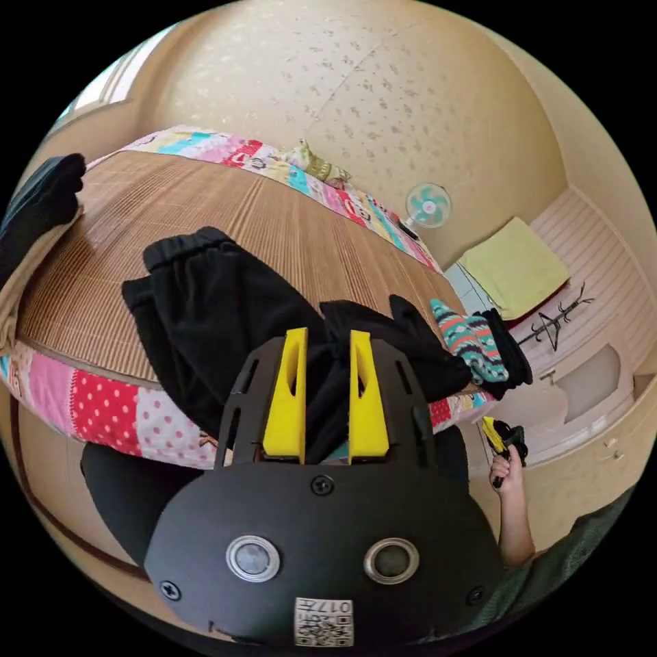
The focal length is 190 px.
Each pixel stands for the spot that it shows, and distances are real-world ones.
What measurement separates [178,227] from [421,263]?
4.550ft

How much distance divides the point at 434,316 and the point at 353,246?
497 mm

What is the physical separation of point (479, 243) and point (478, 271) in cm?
49.6

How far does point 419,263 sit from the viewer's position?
1.22 meters

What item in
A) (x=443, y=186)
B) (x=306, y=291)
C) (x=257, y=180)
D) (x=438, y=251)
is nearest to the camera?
(x=306, y=291)

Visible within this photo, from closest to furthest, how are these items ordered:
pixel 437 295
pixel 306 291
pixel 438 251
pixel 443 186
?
pixel 306 291, pixel 437 295, pixel 443 186, pixel 438 251

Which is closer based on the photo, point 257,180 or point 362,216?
point 257,180

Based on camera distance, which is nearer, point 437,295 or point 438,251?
point 437,295

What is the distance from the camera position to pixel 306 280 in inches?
18.70

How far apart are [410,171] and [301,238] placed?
178.0 centimetres

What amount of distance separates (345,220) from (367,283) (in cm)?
49.2

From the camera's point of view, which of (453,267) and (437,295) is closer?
(437,295)

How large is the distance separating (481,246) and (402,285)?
237.2 centimetres

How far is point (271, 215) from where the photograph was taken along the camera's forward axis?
0.54 meters

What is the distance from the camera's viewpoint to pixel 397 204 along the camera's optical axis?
172.2 centimetres

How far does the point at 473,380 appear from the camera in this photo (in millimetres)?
686

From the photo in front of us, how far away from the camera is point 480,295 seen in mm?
2012

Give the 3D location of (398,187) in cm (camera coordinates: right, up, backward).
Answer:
(66.7, 150.2, -155.5)

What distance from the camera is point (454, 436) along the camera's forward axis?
510 millimetres

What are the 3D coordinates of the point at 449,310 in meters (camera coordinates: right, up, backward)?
(0.552, 0.114, -0.815)

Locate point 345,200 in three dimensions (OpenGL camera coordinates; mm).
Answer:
(83, 932, -1153)

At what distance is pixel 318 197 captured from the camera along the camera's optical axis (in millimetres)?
914

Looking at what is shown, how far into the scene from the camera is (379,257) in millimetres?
842
